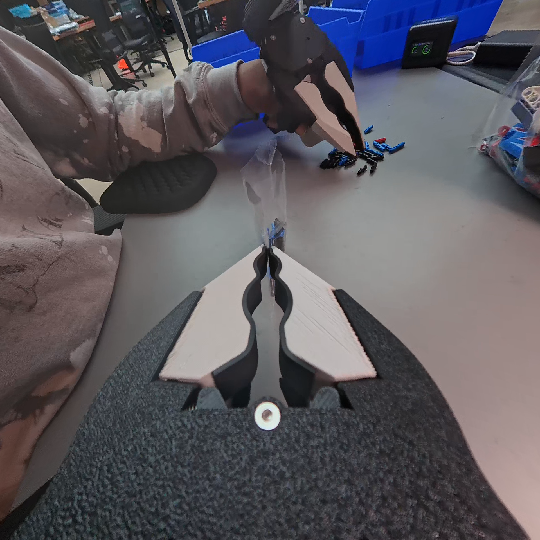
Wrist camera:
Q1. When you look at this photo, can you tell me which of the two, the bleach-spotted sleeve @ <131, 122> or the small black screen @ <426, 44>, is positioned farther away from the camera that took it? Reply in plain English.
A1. That would be the small black screen.

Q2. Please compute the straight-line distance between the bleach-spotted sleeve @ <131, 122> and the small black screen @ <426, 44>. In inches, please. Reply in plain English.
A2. I'd say 21.1 in.

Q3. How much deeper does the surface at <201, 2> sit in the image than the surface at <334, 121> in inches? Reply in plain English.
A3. 66.5 in farther.

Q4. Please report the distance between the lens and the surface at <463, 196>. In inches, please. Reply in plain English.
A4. Maybe 9.2 in.

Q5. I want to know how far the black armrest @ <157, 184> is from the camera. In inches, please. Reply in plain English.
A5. It's roughly 13.2 in from the lens.

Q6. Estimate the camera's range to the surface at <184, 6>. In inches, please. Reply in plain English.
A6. About 82.8 in from the camera.

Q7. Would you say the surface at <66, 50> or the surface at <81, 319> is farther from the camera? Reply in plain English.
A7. That's the surface at <66, 50>.

